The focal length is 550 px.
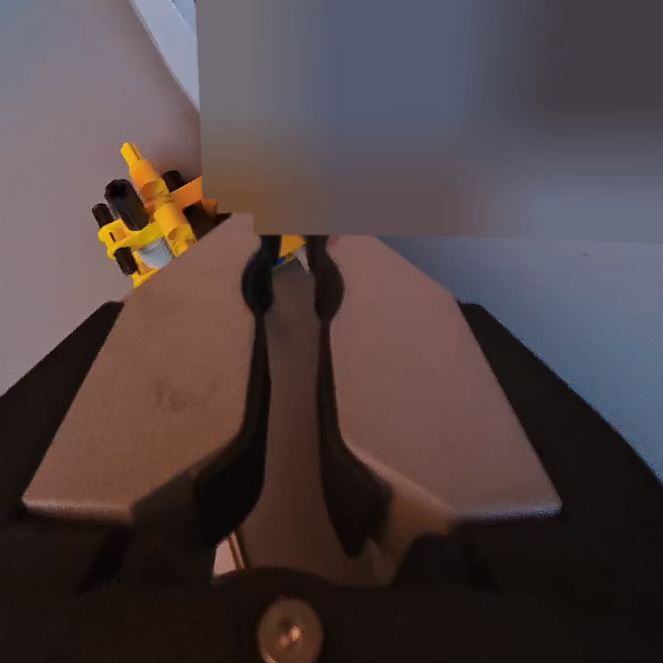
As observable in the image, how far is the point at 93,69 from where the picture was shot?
201 mm

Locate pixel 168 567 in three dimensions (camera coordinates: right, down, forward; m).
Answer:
(-0.018, 0.024, 0.061)

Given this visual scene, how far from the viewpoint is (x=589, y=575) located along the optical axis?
2.54 inches

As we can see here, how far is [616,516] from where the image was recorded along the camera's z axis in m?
0.070

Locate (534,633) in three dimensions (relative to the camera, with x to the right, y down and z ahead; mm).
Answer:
(18, 26, 56)

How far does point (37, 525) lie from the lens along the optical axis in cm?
6.5

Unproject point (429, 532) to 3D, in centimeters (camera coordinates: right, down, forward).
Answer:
(1.1, 2.2, 6.9)

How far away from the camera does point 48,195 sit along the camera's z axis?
0.608ft

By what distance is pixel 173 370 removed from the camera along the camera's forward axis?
8.3 cm

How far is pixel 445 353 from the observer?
8.8 centimetres

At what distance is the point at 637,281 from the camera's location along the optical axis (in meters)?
0.184

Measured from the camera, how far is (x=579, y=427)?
7.9 cm

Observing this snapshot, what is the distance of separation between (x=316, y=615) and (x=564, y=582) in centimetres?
2.7
